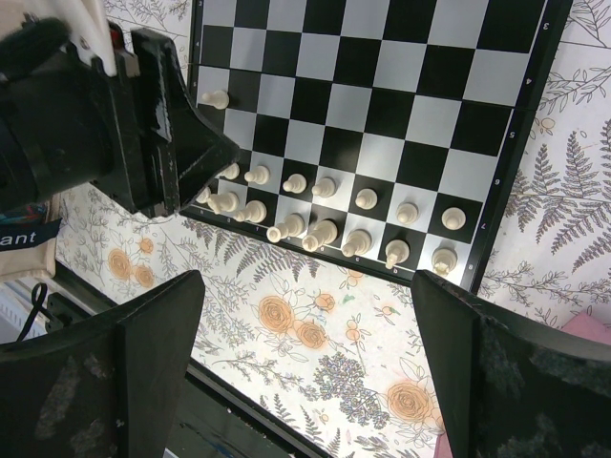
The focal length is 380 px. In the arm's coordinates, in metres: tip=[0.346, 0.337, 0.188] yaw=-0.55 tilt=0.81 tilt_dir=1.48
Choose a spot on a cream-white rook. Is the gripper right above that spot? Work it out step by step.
Cream-white rook: at (323, 234)
Where the gripper would land: (392, 226)
Gap right in the picture ≈ -0.052 m
Gap up in the picture ≈ -0.006 m
Picture right, in the arm's axes = (cos(yaw), sin(yaw)) = (cos(-0.55), sin(-0.55)) = (0.853, -0.523)
Picture up, in the arm's axes = (-sin(yaw), cos(yaw)) = (0.523, 0.853)
Move = gap right · picture right + gap up · picture up = -0.052 · (0.853, -0.523) + (-0.006) · (0.523, 0.853) = (-0.047, 0.022) m
Goal = tip + move = (0.346, 0.337) + (-0.047, 0.022) = (0.299, 0.359) m
Distance to move = √((-0.047)² + 0.022²) = 0.052 m
Lined up (within 0.02 m)? 0.052 ≥ 0.02, so no
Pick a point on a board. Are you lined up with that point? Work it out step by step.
Board: at (406, 99)
Where the gripper would land: (392, 226)
Gap right in the picture ≈ 0.009 m
Gap up in the picture ≈ 0.093 m
Picture right, in the arm's axes = (cos(yaw), sin(yaw)) = (cos(-0.55), sin(-0.55)) = (0.853, -0.523)
Picture up, in the arm's axes = (-sin(yaw), cos(yaw)) = (0.523, 0.853)
Move = gap right · picture right + gap up · picture up = 0.009 · (0.853, -0.523) + 0.093 · (0.523, 0.853) = (0.056, 0.075) m
Goal = tip + move = (0.346, 0.337) + (0.056, 0.075) = (0.402, 0.412) m
Distance to move = √(0.056² + 0.075²) = 0.094 m
Lined up (within 0.02 m)? 0.094 ≥ 0.02, so no
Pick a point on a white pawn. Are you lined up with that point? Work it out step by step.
White pawn: at (293, 224)
Where the gripper would land: (392, 226)
Gap right in the picture ≈ -0.080 m
Gap up in the picture ≈ -0.001 m
Picture right, in the arm's axes = (cos(yaw), sin(yaw)) = (cos(-0.55), sin(-0.55)) = (0.853, -0.523)
Picture up, in the arm's axes = (-sin(yaw), cos(yaw)) = (0.523, 0.853)
Move = gap right · picture right + gap up · picture up = -0.080 · (0.853, -0.523) + (-0.001) · (0.523, 0.853) = (-0.069, 0.041) m
Goal = tip + move = (0.346, 0.337) + (-0.069, 0.041) = (0.277, 0.378) m
Distance to move = √((-0.069)² + 0.041²) = 0.080 m
Lined up (within 0.02 m)? 0.080 ≥ 0.02, so no
